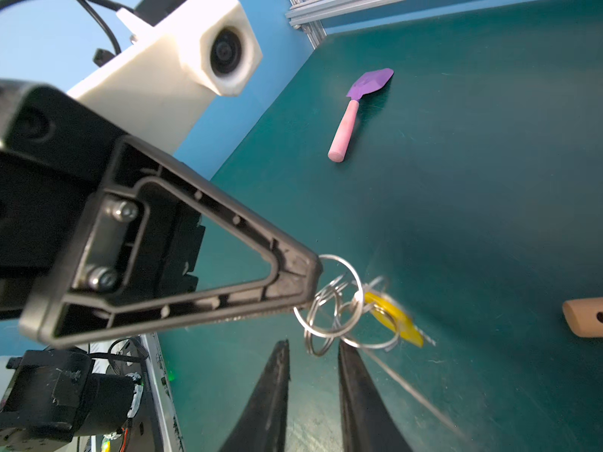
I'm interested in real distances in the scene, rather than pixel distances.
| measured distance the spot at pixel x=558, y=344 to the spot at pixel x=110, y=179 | 28.4 cm |
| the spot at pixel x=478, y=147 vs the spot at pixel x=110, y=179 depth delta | 19.9 cm |
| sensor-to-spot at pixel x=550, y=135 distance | 24.4 cm |
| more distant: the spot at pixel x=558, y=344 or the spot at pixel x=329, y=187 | the spot at pixel x=329, y=187 |
